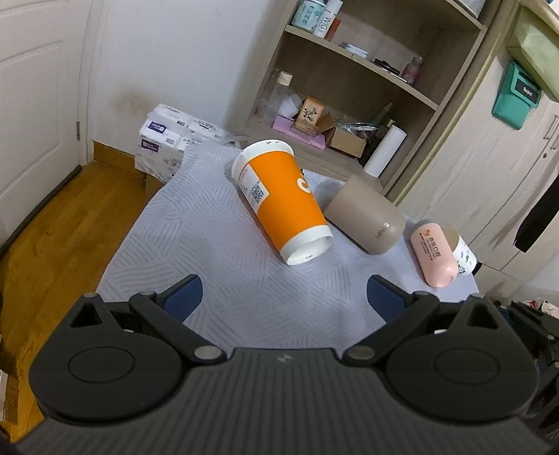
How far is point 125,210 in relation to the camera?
1.04m

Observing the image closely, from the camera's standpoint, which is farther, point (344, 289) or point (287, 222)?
point (344, 289)

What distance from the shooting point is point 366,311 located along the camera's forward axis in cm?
28.3

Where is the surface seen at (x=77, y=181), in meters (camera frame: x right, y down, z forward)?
(-1.061, -0.180, 1.026)

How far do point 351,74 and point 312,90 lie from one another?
158mm

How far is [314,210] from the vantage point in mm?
280

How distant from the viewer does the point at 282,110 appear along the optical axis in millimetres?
826

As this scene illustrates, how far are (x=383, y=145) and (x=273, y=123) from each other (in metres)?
0.35

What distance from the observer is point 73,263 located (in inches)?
29.87

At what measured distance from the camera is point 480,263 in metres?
0.87

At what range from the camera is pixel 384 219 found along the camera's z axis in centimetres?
32.9

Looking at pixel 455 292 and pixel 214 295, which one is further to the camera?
pixel 455 292

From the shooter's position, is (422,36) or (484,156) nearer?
(484,156)

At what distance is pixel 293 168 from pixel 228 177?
0.10 m

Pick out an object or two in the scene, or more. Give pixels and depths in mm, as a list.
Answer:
- orange paper cup (282, 205): 277 mm
- wardrobe (488, 158): 588 mm
- beige tumbler (364, 219): 335 mm
- white floral cup (464, 256): 409 mm
- cloth-covered table (209, 245): 266 mm
- pink cup (433, 257): 366 mm

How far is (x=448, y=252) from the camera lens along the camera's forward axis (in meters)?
0.36

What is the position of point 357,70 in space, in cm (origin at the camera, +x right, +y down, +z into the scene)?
(26.5, -51.7, 80.2)

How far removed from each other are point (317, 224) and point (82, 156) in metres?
1.42
